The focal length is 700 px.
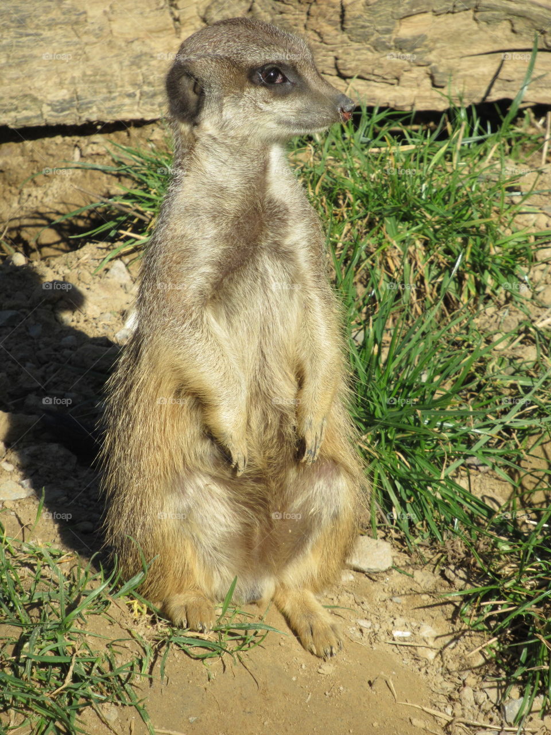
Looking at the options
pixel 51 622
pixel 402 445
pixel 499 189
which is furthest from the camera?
pixel 499 189

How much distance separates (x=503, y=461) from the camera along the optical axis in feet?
12.6

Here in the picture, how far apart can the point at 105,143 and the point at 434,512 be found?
3744 millimetres

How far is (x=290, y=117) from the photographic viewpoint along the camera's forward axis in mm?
3113

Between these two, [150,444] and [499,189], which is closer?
[150,444]

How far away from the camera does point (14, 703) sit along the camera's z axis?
254 cm

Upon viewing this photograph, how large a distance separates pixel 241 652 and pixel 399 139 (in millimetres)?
4023

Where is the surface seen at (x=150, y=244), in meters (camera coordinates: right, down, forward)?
(-0.60, -0.59, 3.37)

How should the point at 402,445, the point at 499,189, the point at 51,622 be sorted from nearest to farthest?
the point at 51,622
the point at 402,445
the point at 499,189

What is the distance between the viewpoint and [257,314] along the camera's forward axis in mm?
3248

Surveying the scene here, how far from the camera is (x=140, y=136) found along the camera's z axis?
5.52m

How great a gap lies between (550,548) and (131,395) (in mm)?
2179

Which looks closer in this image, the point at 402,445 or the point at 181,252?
the point at 181,252

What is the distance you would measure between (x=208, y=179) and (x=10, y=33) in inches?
113

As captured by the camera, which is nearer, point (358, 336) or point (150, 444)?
point (150, 444)

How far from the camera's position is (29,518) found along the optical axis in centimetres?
355

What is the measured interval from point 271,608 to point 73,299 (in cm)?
265

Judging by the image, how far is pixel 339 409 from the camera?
12.0 feet

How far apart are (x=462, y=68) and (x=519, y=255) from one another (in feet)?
5.32

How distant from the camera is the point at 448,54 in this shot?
5246 mm

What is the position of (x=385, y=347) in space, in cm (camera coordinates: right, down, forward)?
(69, -13, 443)

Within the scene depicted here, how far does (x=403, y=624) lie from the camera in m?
3.45

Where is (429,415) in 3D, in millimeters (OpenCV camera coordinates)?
(867, 271, 3969)
